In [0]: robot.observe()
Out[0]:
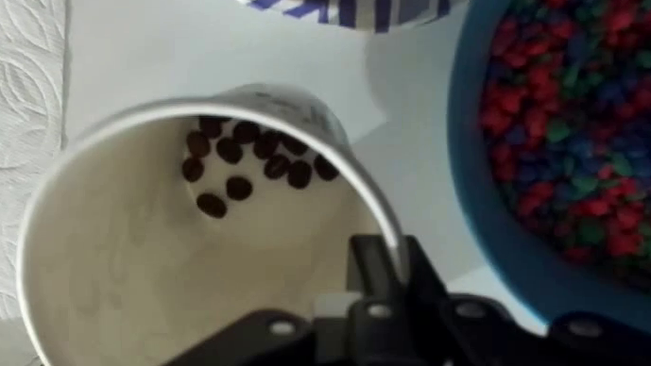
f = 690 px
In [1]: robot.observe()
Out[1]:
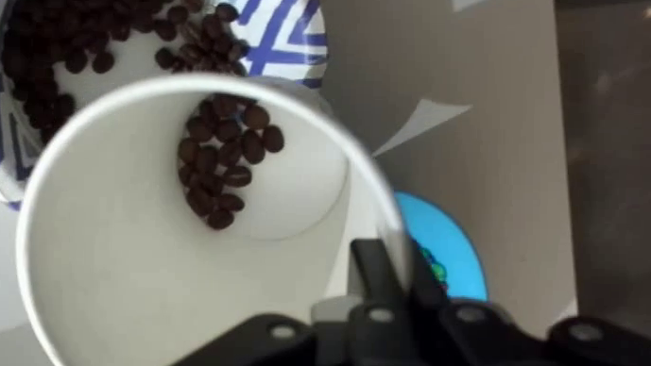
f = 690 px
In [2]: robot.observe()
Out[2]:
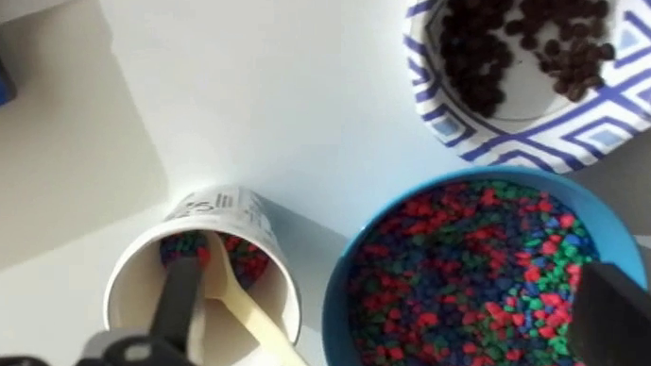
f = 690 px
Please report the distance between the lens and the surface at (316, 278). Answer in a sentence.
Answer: I'd estimate 44.1cm.
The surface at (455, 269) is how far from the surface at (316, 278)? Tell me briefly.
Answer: Around 8.7cm.
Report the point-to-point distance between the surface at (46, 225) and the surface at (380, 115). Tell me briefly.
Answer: About 21.5cm apart.
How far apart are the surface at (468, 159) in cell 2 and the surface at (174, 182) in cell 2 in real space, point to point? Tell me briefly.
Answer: About 17.2cm.
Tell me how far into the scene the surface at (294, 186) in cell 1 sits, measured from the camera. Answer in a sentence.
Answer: It's roughly 26.4cm from the lens.
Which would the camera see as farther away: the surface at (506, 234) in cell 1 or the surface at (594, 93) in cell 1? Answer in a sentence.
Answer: That's the surface at (594, 93) in cell 1.
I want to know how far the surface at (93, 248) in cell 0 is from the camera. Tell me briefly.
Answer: Roughly 17.7cm.
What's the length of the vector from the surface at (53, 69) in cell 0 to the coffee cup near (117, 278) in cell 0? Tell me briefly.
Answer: Close to 13.1cm.
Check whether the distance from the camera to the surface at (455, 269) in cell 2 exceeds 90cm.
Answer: no
